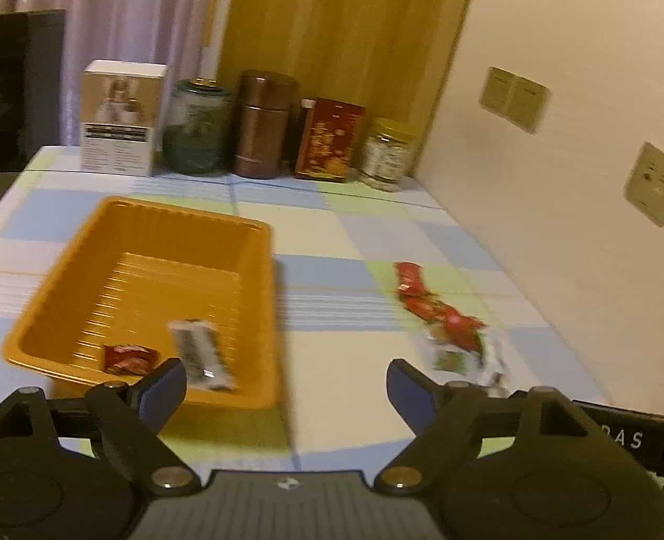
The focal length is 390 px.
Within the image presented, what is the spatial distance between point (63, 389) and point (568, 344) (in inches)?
26.23

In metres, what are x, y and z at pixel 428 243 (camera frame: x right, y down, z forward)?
(0.171, -0.046, 0.680)

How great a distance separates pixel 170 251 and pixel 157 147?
0.906 feet

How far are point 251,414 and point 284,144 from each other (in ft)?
1.892

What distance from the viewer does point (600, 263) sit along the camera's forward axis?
1.619 feet

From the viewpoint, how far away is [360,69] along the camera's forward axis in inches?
29.39

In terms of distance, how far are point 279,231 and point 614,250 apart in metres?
0.514

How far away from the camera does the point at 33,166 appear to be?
53.5 centimetres

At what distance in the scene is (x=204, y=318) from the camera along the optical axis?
0.399 m

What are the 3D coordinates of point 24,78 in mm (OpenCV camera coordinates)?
(-624, -406, 552)

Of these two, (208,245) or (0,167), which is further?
(0,167)

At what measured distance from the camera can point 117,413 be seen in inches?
2.97

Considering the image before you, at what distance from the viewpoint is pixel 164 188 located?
59.6cm

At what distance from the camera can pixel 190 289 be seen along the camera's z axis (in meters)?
0.426

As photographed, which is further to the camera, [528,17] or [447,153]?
[447,153]

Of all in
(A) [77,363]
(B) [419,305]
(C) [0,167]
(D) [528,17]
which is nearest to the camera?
(A) [77,363]

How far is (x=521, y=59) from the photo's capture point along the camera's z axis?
60.7cm

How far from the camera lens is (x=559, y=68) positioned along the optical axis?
20.83 inches

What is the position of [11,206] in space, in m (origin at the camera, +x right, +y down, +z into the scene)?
(-0.471, -0.097, 0.432)

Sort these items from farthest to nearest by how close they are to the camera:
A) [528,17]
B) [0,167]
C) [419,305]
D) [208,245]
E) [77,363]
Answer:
[0,167] → [528,17] → [419,305] → [208,245] → [77,363]

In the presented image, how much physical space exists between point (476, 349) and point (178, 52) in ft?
4.781

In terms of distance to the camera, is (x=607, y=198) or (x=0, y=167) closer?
(x=607, y=198)

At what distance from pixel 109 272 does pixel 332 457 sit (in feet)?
1.026
